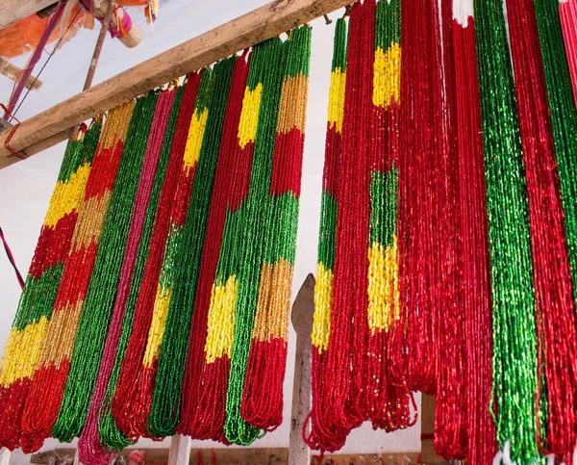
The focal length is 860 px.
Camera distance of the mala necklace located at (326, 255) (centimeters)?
114.5cm

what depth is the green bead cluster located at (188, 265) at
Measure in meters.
1.276m

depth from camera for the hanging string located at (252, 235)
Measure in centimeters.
122.5cm

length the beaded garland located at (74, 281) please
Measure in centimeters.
57.4cm

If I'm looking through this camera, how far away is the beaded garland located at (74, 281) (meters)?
1.403m

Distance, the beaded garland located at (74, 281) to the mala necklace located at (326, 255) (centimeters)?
47.7cm

